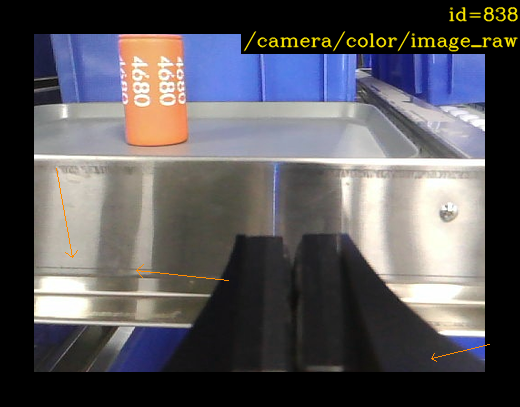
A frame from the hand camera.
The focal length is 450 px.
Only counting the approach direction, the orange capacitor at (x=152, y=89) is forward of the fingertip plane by 8.6 inches.
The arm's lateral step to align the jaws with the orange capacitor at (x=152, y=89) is 3.8 inches left.
